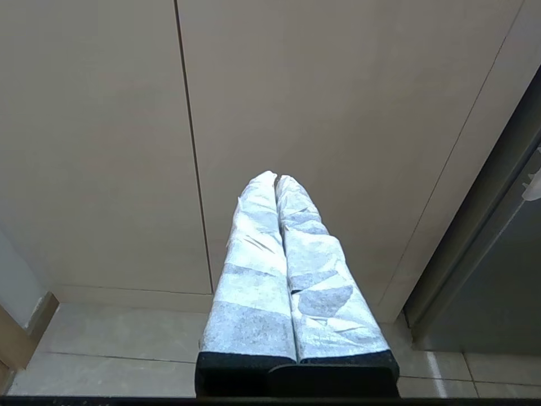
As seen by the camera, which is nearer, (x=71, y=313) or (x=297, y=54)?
(x=297, y=54)

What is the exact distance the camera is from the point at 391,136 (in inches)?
25.06

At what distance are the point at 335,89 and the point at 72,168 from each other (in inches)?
19.58

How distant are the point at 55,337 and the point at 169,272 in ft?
1.336

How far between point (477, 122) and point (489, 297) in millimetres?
419

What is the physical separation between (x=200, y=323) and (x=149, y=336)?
14.5 cm

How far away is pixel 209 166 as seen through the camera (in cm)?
68.1

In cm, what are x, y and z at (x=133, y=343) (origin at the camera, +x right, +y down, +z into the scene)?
(-38.1, 38.8, 99.4)

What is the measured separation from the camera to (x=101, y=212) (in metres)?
0.768

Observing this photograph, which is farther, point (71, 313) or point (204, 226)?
point (71, 313)

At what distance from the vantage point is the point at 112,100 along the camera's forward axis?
22.80 inches

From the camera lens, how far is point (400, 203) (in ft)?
2.458

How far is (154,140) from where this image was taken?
637 millimetres

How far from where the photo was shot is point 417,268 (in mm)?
904

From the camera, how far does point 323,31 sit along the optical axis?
20.14 inches

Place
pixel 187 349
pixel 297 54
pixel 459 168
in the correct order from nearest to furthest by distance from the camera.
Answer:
pixel 297 54
pixel 459 168
pixel 187 349

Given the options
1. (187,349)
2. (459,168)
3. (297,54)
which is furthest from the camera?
(187,349)

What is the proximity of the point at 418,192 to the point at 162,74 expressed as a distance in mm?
510

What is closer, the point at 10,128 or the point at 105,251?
the point at 10,128

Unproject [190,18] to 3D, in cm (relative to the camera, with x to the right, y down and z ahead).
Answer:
(-11.0, -25.0, 49.4)

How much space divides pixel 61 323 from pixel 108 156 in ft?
2.115

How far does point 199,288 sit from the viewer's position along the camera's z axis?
0.989 m

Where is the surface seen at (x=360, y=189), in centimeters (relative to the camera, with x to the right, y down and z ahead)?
(16.7, -2.8, 72.2)
